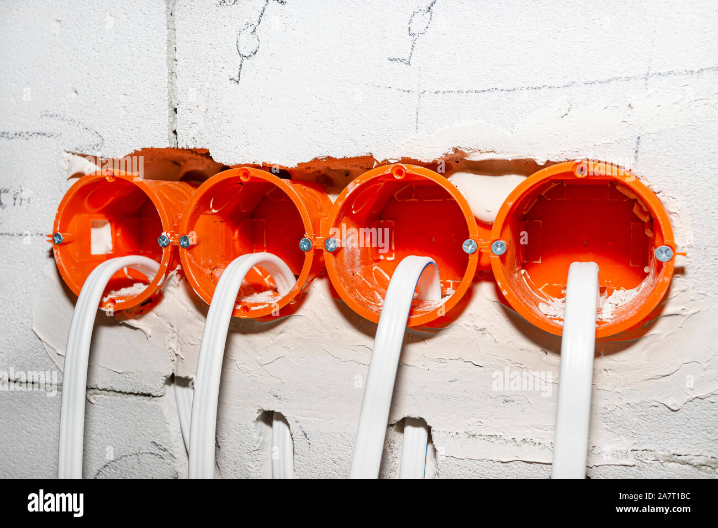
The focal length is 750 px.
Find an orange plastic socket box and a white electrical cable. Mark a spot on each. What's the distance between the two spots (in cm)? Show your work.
Orange plastic socket box: at (582, 235), depth ≈ 28.7 cm
White electrical cable: at (215, 353), depth ≈ 28.0 cm
Offset across the image ≈ 14.6 cm
Depth offset = 28.7 − 28.0 = 0.7 cm
Total distance = √(offset across the image² + depth offset²) = √(14.6² + 0.7²) = 14.6 cm
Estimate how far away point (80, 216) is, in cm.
33.1
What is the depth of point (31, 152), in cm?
33.9
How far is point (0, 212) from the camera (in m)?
0.345
